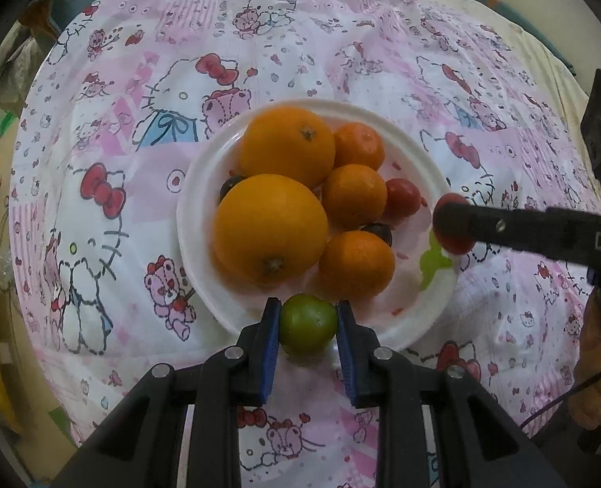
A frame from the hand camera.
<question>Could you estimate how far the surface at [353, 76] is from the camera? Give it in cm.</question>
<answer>21.0cm.</answer>
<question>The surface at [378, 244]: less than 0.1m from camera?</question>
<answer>No.</answer>
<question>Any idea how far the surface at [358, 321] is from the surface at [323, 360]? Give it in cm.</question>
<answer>3.4cm.</answer>
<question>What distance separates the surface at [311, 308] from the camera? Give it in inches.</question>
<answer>4.3in.</answer>
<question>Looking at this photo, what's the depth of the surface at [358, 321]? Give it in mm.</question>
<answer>146mm.</answer>
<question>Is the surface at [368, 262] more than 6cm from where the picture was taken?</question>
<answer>Yes.</answer>
